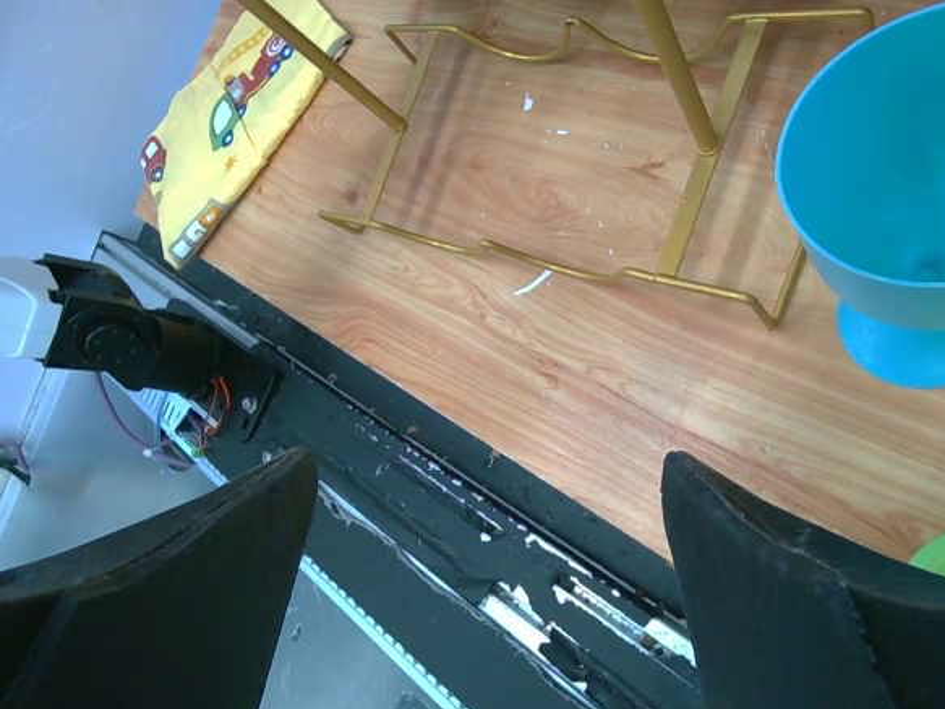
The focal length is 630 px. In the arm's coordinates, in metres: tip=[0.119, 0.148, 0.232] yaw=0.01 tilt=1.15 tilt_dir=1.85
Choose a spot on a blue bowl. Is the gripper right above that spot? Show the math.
Blue bowl: at (905, 166)
Where the gripper would land: (713, 499)
Gap right in the image ≈ 0.099 m
Gap up in the image ≈ 0.109 m
Image right, in the arm's axes = (cos(yaw), sin(yaw)) = (cos(0.01), sin(0.01)) = (1.000, 0.010)
Image up, in the arm's axes = (-sin(yaw), cos(yaw)) = (-0.010, 1.000)
Move = gap right · image right + gap up · image up = 0.099 · (1.000, 0.010) + 0.109 · (-0.010, 1.000) = (0.098, 0.110) m
Target = tip + move = (0.119, 0.148) + (0.098, 0.110) = (0.217, 0.258) m
Length of the move = √(0.098² + 0.110²) = 0.147 m
Lined up (within 0.02 m)? 0.147 ≥ 0.02, so no
